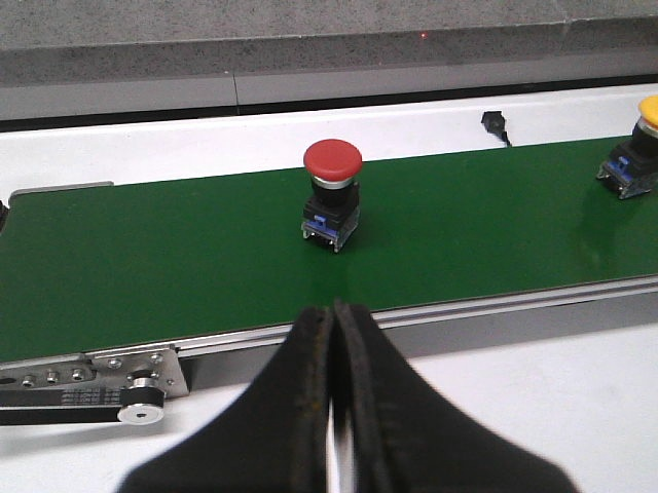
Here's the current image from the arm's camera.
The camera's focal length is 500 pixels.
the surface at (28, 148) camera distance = 53.7 cm
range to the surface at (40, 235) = 36.8 cm
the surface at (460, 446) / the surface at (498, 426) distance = 32.5 cm
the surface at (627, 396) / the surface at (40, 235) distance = 43.9 cm
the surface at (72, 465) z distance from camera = 32.8 cm
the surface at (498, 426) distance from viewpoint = 35.2 cm
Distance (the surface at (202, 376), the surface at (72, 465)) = 9.6 cm
